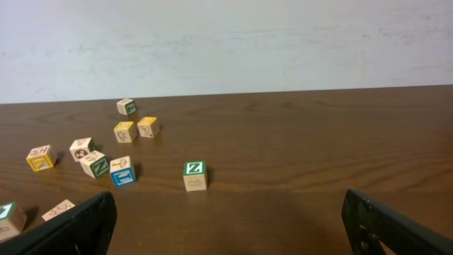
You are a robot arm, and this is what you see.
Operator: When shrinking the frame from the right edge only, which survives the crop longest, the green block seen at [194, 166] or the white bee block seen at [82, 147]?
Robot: the white bee block
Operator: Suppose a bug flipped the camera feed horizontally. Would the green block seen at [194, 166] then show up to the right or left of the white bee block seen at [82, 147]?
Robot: left
